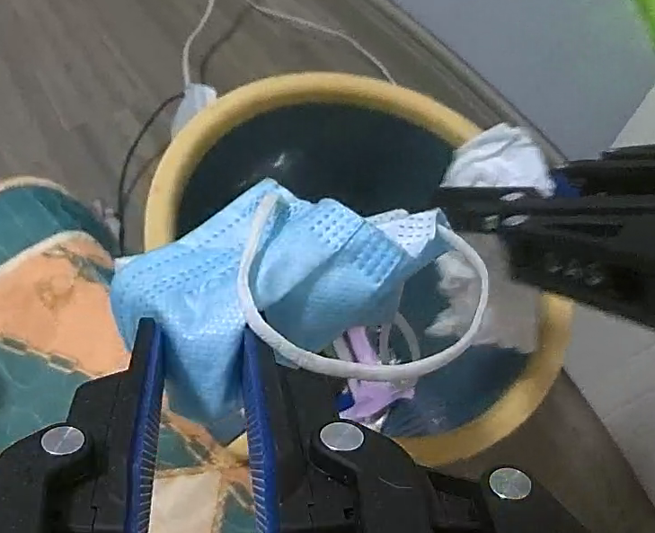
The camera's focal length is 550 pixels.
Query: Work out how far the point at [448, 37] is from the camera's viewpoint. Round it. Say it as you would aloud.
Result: Twenty-nine inches
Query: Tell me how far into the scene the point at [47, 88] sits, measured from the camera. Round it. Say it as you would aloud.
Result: Twenty-five inches
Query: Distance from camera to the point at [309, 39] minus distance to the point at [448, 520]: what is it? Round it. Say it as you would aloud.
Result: Twenty-eight inches
